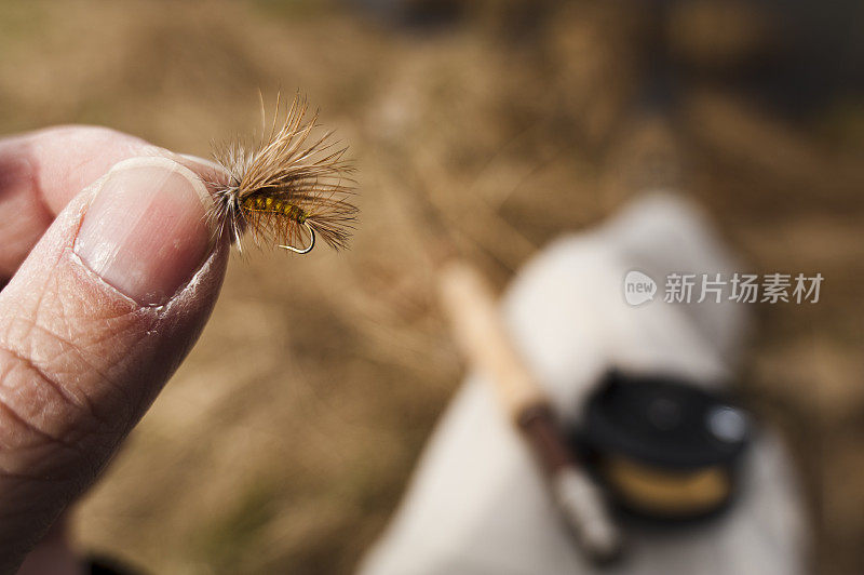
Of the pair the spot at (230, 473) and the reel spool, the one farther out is the spot at (230, 473).
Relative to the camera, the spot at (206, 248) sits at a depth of 24 cm.
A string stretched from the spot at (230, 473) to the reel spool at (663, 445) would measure 28 cm.
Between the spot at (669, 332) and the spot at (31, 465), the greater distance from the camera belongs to the spot at (669, 332).
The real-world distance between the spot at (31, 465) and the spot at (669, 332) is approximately 36 cm.
